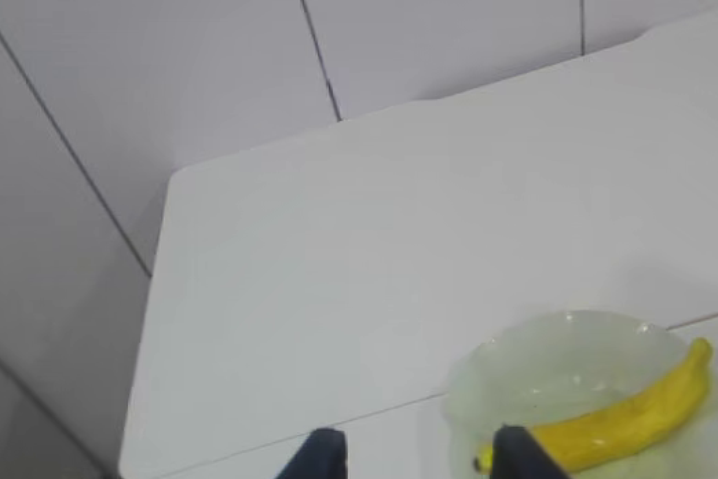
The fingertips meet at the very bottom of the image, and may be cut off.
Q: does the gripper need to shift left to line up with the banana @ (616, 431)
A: No.
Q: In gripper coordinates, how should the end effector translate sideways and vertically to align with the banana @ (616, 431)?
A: It's 16.0cm to the right and 21.4cm down.
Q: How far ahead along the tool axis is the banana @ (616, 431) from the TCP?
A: That'd be 35.5cm.
